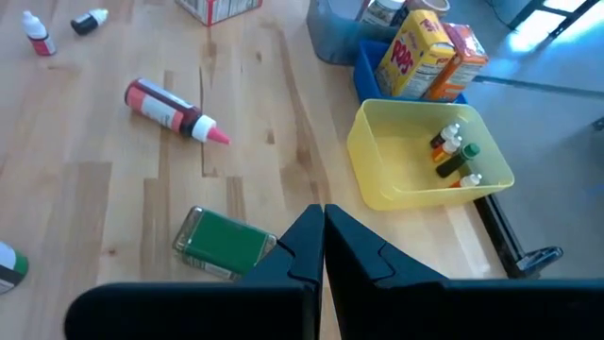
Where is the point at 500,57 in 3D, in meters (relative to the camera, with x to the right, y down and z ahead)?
(1.578, -0.881, 2.393)

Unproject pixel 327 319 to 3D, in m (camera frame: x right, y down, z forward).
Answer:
(0.026, 0.144, 0.294)

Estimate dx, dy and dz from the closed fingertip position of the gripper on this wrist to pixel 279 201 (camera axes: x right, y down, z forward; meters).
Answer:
(-0.033, 0.017, 0.234)

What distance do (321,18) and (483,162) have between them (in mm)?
306

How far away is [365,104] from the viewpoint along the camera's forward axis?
369mm

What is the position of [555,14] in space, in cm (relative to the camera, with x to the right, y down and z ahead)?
(241.1, -145.7, 287.5)

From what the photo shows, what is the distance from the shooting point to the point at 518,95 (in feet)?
7.21

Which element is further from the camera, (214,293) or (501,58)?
(501,58)

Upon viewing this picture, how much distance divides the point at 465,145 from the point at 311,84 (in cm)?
22.6

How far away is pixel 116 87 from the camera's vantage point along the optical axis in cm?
35.8

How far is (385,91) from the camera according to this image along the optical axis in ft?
1.47

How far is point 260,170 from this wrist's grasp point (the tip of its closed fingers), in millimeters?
254

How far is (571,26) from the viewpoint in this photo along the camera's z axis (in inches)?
119.41

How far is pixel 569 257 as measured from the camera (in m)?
1.55

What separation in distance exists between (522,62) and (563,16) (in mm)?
1098

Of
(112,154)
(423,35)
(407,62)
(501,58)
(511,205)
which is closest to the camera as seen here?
(112,154)

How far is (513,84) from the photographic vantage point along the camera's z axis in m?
2.26

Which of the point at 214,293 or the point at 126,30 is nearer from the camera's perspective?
the point at 214,293

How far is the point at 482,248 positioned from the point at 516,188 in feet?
5.37

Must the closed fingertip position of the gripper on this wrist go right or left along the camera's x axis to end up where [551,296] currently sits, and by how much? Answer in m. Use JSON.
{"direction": "right", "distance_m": 0.019}

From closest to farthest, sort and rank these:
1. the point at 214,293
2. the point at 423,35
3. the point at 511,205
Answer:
1. the point at 214,293
2. the point at 423,35
3. the point at 511,205

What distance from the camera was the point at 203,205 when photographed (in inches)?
12.48

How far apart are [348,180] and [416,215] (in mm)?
96

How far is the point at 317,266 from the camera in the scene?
0.06m

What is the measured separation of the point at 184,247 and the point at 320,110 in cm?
26.1

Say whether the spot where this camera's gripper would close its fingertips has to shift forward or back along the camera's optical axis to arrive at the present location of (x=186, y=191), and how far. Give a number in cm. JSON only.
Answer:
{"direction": "forward", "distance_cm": 21.0}

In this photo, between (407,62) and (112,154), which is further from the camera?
(407,62)
